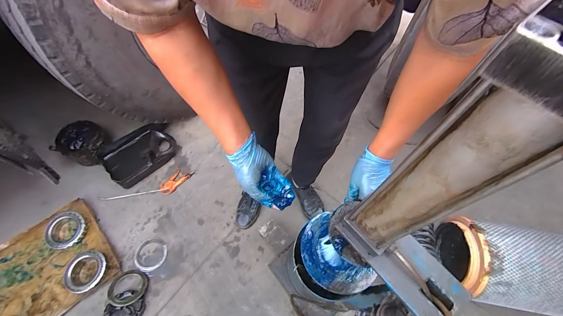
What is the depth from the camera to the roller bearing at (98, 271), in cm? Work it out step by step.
Edges: (64, 272), (105, 272)
True span parallel to the image plane ≈ 15.0 cm
Span in pixels = 105 − 64 = 41 px
Focal length ≈ 250 px
Distance = focal length × true span ÷ span in pixels = 250 × 15.0 ÷ 41 = 91.5 cm
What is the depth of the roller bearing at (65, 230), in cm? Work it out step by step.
Edges: (45, 230), (86, 230)
True span parallel to the image plane ≈ 16.4 cm
Span in pixels = 86 − 45 = 41 px
Distance = focal length × true span ÷ span in pixels = 250 × 16.4 ÷ 41 = 100.0 cm
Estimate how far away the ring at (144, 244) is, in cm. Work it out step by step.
Edges: (150, 238), (150, 272)
True span parallel to the image plane ≈ 13.4 cm
Span in pixels = 272 − 238 = 34 px
Distance = focal length × true span ÷ span in pixels = 250 × 13.4 ÷ 34 = 98.5 cm
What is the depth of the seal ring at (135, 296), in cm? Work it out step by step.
Edges: (108, 287), (147, 287)
True span parallel to the image plane ≈ 14.2 cm
Span in pixels = 147 − 108 = 39 px
Distance = focal length × true span ÷ span in pixels = 250 × 14.2 ÷ 39 = 91.0 cm
